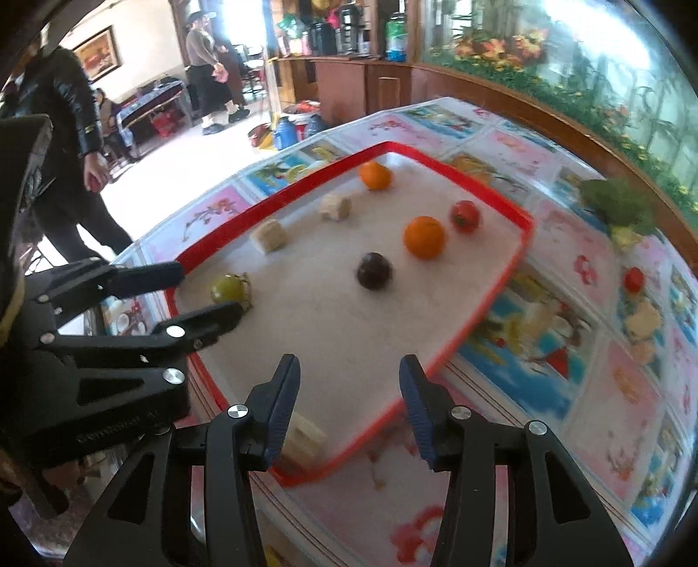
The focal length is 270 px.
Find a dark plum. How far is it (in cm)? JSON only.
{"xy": [373, 270], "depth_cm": 19.1}
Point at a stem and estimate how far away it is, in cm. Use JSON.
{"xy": [246, 290], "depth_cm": 19.5}
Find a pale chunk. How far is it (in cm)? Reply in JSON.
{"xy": [302, 436], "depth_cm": 12.4}
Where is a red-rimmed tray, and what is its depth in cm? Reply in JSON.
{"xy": [518, 257], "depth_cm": 18.2}
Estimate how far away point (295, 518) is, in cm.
11.8
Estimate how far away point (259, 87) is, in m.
2.901
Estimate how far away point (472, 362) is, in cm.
17.1
